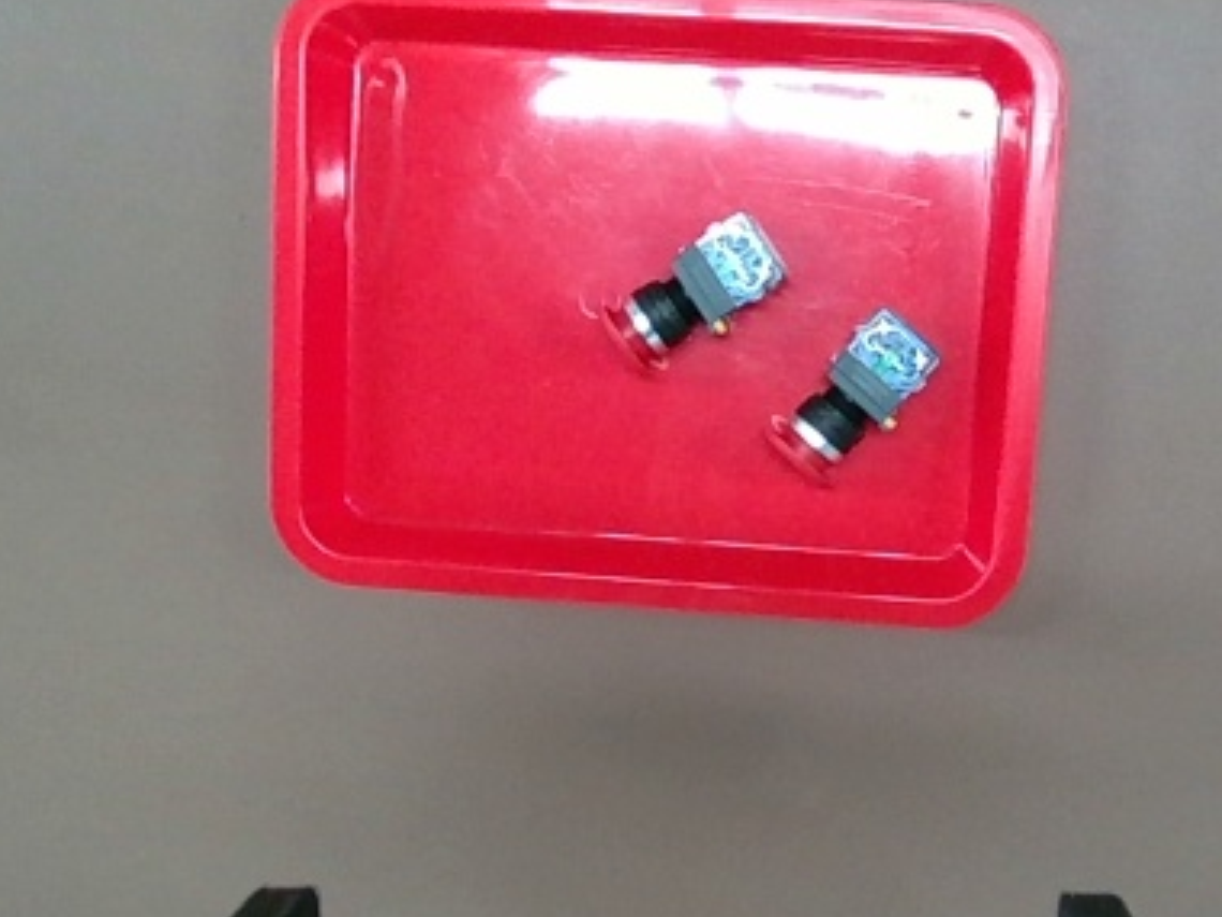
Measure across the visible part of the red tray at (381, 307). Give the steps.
Physical size ≈ 33.1 cm
Edge pixels: (276, 269), (1046, 321)
Apparent size = √((1046 - 276)² + (321 - 269)²) = 772 px
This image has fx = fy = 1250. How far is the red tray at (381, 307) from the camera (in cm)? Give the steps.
Distance = focal length · physical size / apparent size = 1250 · 33.1 / 772 = 53.6 cm
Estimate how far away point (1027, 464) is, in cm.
53.1
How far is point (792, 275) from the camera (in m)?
0.552
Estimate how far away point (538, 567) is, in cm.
55.4
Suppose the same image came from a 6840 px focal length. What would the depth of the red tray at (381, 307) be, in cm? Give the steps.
Distance = focal length · physical size / apparent size = 6840 · 33.1 / 772 = 293.3 cm
